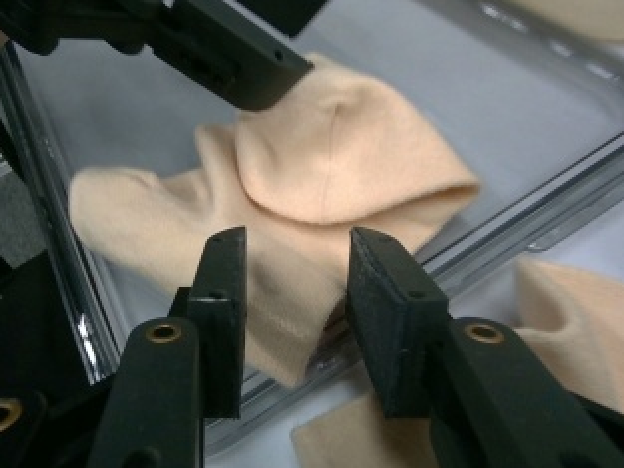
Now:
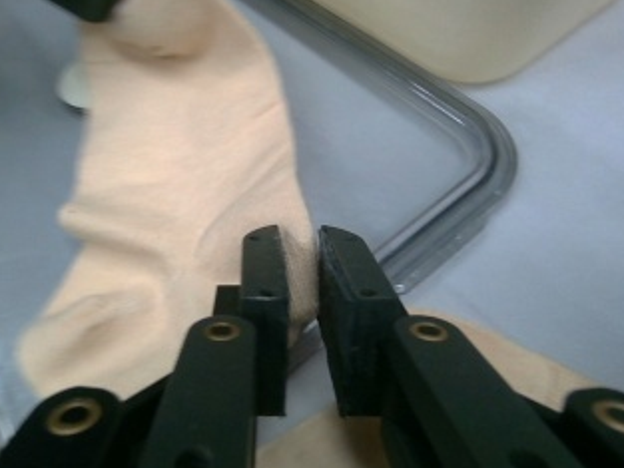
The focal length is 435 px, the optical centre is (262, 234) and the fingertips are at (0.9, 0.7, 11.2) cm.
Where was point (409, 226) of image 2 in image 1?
[540, 189]
